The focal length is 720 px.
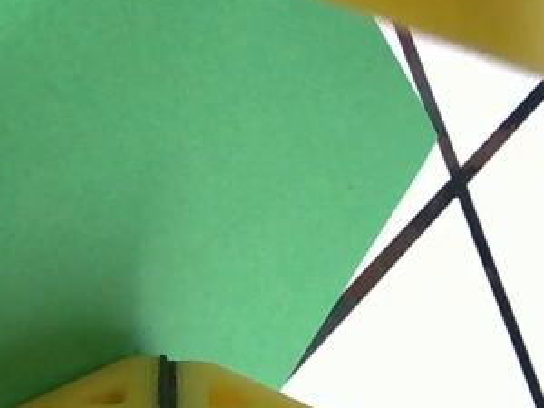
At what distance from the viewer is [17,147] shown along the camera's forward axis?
84 mm

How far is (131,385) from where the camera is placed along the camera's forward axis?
3.28 inches

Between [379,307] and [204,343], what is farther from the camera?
[379,307]

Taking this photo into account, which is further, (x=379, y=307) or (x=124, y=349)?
(x=379, y=307)

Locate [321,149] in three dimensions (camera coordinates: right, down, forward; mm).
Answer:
(8, -9, 122)

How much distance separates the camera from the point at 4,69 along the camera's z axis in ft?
0.271

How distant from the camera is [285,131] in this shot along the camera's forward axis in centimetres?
11.6

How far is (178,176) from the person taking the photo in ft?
0.334

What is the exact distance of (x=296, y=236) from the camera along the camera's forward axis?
118 millimetres

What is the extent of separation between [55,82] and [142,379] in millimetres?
38

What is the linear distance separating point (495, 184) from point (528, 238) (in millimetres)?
17

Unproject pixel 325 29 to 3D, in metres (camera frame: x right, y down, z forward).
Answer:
(0.009, -0.029, 0.122)

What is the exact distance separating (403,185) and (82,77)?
0.068 m

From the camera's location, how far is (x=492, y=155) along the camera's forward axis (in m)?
0.158

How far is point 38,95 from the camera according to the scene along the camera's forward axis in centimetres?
8.6

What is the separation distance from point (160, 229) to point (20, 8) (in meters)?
0.036

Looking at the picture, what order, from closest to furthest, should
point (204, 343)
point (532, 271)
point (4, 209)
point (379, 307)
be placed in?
point (4, 209) → point (204, 343) → point (379, 307) → point (532, 271)

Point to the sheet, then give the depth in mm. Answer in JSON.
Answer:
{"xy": [33, 151], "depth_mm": 86}
